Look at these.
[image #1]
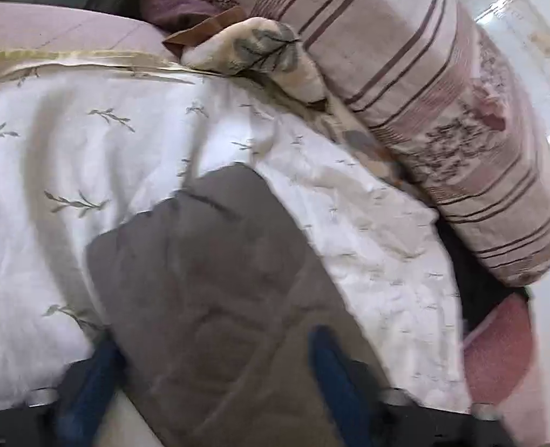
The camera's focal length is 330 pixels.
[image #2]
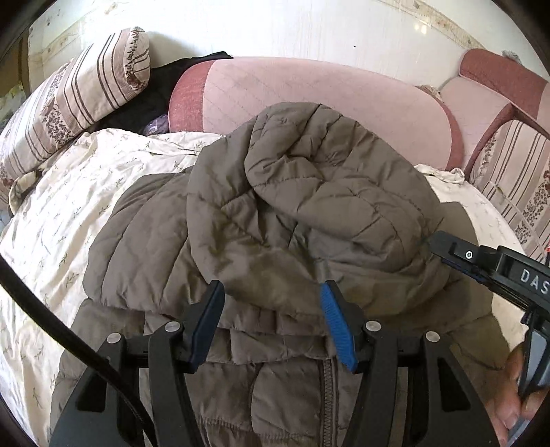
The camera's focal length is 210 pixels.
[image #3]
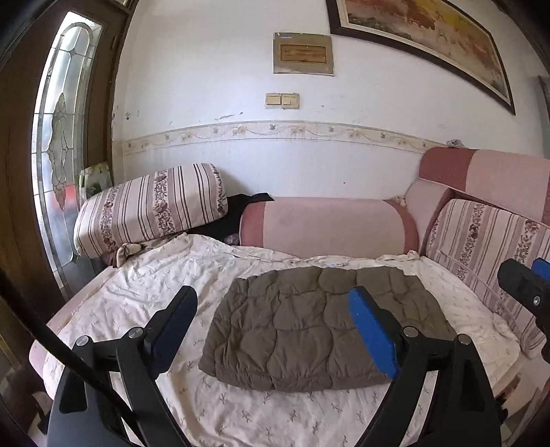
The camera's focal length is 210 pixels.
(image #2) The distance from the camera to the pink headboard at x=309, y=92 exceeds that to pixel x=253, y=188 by 19 centimeters.
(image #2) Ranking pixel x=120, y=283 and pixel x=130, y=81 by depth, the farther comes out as pixel x=130, y=81.
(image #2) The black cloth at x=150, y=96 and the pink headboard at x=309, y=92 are 39 centimeters apart.
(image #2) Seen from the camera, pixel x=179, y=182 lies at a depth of 22 centimeters.
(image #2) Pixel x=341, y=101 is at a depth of 36 centimeters.
